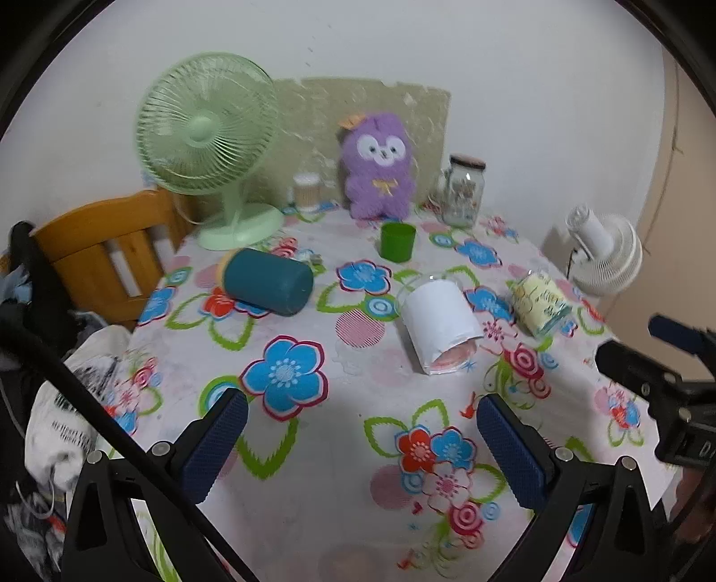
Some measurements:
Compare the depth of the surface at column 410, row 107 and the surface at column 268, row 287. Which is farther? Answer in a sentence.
Between the surface at column 410, row 107 and the surface at column 268, row 287, the greater distance from the camera belongs to the surface at column 410, row 107.
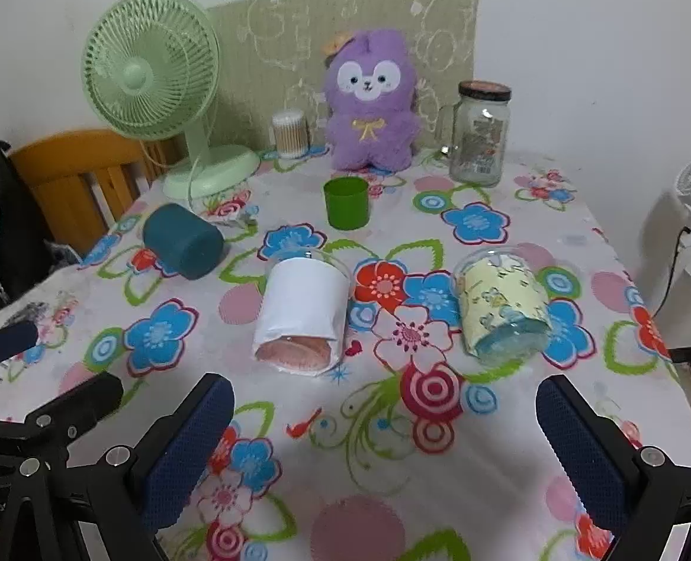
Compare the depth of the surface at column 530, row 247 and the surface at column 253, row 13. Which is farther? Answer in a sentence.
Between the surface at column 530, row 247 and the surface at column 253, row 13, the greater distance from the camera belongs to the surface at column 253, row 13.
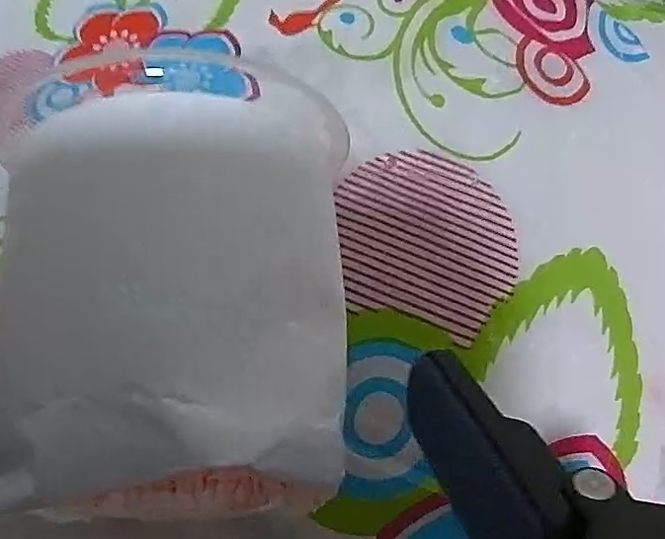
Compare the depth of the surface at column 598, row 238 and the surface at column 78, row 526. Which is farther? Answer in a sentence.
Between the surface at column 598, row 238 and the surface at column 78, row 526, the greater distance from the camera belongs to the surface at column 598, row 238.
